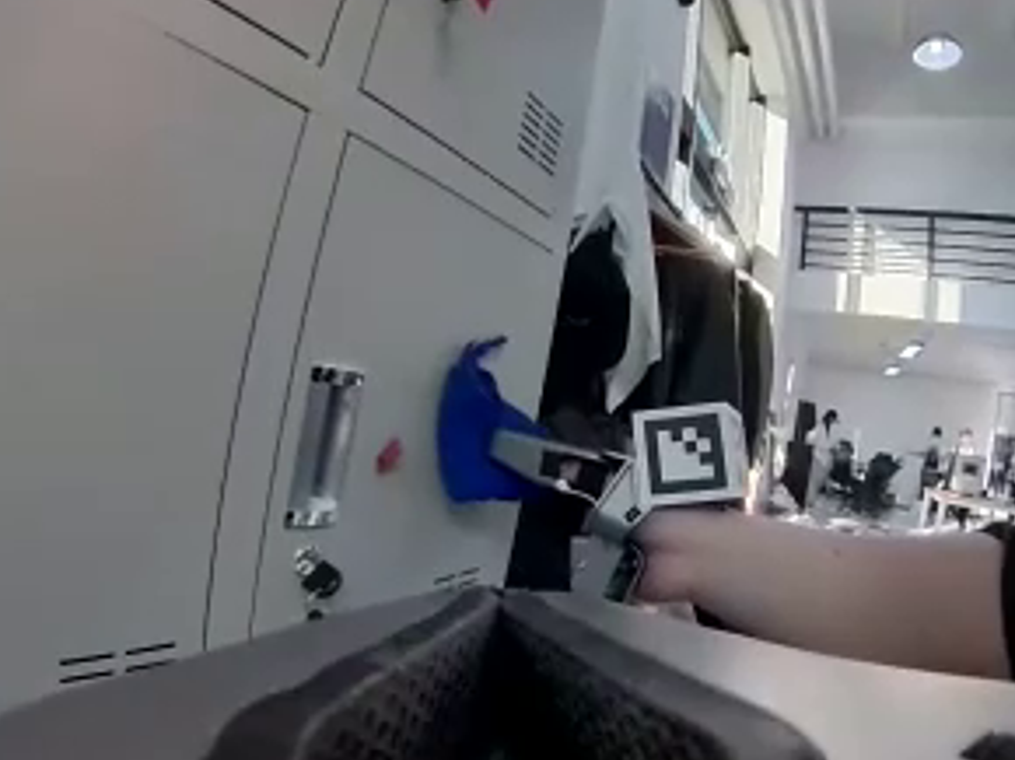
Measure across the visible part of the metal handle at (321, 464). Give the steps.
True span ≈ 10.7 cm
Opposite edges: (310, 527), (339, 369)
Span in pixels = √((339 − 310)² + (527 − 369)²) = 161 px
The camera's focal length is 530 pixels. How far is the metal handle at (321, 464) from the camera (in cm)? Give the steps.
Distance from the camera = focal length × true span / span in pixels = 530 × 10.7 / 161 = 35.2 cm
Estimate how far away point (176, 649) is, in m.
0.250
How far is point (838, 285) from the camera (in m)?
4.331
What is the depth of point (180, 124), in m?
0.233
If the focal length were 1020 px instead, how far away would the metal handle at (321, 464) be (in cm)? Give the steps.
Distance from the camera = focal length × true span / span in pixels = 1020 × 10.7 / 161 = 67.8 cm
